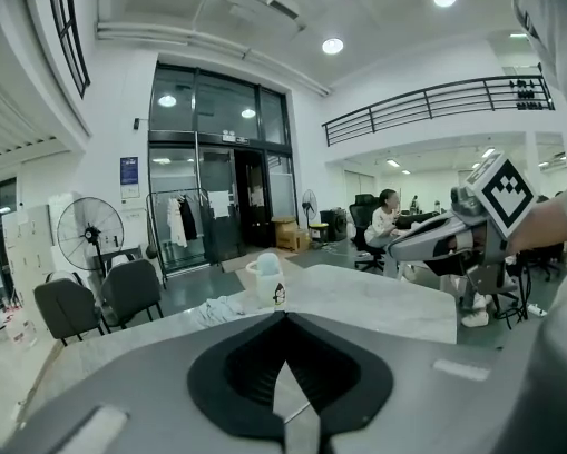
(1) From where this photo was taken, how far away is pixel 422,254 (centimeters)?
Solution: Around 16.1 cm.
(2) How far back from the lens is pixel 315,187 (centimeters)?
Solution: Around 464.6 cm.
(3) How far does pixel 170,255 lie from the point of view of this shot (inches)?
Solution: Around 109.1 in.
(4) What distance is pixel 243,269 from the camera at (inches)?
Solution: Around 112.2 in.
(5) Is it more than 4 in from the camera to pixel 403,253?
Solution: Yes.
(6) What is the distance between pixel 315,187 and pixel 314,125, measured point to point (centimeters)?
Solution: Around 197.2 cm.
